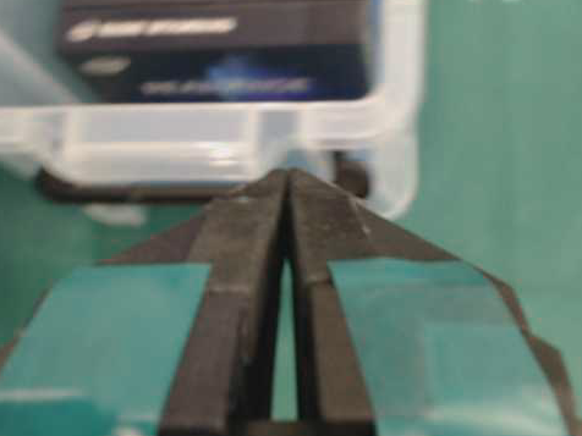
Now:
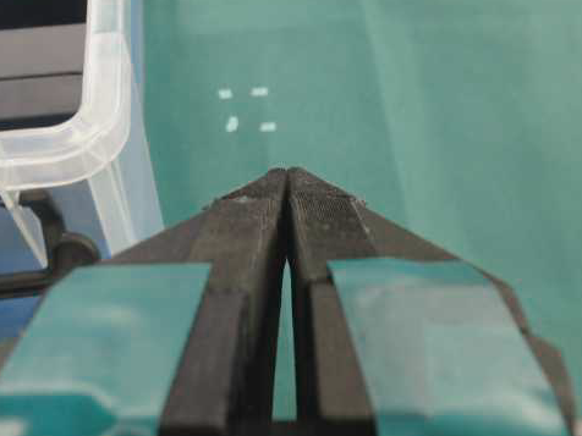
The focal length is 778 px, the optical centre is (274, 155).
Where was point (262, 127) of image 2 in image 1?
out of view
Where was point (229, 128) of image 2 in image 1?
out of view
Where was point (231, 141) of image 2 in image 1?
[477, 9]
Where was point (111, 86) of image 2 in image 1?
[408, 60]
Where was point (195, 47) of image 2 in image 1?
out of view
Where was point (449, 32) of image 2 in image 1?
out of view
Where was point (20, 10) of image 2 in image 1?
out of view
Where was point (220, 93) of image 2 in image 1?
out of view
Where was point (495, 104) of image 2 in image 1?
out of view
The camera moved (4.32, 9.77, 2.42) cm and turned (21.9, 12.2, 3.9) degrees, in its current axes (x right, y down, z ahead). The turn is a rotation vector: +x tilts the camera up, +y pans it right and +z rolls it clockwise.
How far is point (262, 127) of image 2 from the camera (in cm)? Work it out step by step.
Match in image 1: out of view, so can't triangulate
Depth by eye ≈ 45.3 cm
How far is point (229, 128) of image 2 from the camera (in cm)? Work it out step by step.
Match in image 1: out of view, so can't triangulate
Depth by eye ≈ 45.3 cm
